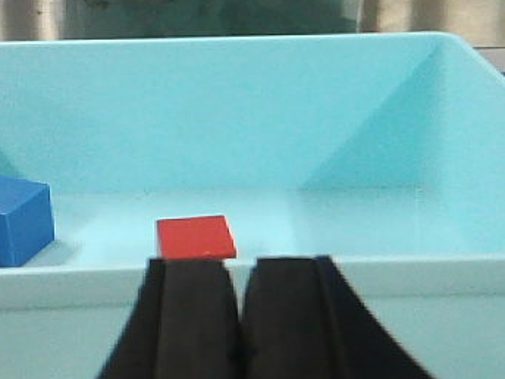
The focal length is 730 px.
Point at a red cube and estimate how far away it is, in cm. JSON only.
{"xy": [195, 238], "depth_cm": 35.1}
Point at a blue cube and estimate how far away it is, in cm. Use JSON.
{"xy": [5, 219], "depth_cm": 36.4}
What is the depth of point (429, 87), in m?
0.435
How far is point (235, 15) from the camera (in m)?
0.574
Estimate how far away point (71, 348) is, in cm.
22.5
